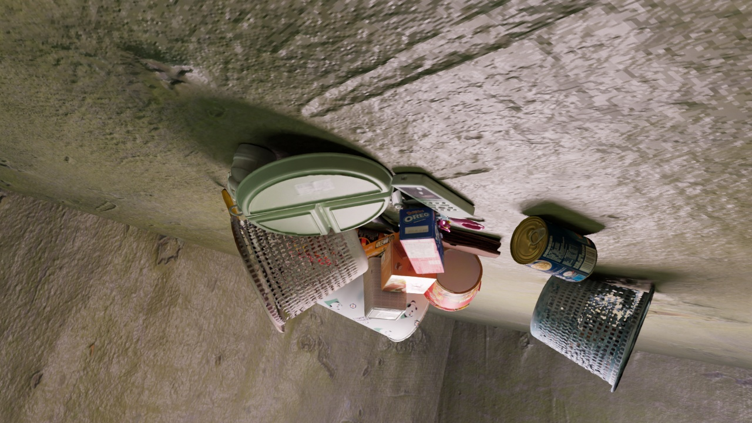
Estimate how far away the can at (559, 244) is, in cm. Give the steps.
Edge pixels: (512, 235), (595, 265)
Actual size across the line of sight: about 13.5 cm
Size in pixels = sqrt((595 - 512)^2 + (265 - 235)^2) = 88 px
Focal length: about 540 px
Depth = focal length * actual size / size in pixels = 540 * 13.5 / 88 = 82.8 cm
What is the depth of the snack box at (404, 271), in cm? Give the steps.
Edge pixels: (380, 274), (436, 274)
Actual size across the line of sight: about 11.5 cm
Size in pixels = 436 - 380 = 56 px
Depth = focal length * actual size / size in pixels = 540 * 11.5 / 56 = 110.9 cm
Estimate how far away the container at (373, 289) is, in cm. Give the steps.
Edge pixels: (380, 257), (380, 319)
Actual size across the line of sight: about 13.5 cm
Size in pixels = 319 - 257 = 62 px
Depth = focal length * actual size / size in pixels = 540 * 13.5 / 62 = 117.6 cm
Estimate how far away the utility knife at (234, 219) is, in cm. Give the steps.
Edge pixels: (225, 189), (244, 258)
Actual size across the line of sight: about 14.4 cm
Size in pixels = sqrt((244 - 225)^2 + (258 - 189)^2) = 72 px
Depth = focal length * actual size / size in pixels = 540 * 14.4 / 72 = 108.0 cm
